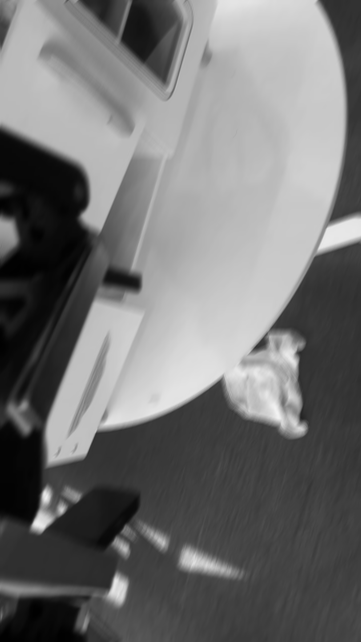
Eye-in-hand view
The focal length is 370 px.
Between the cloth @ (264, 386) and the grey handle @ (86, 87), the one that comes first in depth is the grey handle.
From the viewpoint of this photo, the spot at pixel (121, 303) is 54cm away.
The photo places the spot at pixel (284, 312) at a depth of 127cm.
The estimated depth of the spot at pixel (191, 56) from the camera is 56cm.
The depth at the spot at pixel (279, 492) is 119cm.
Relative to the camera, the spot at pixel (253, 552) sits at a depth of 120cm.
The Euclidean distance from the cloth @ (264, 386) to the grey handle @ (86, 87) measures 107cm.
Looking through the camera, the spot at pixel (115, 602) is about 144cm away.
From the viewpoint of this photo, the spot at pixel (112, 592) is 146cm away.
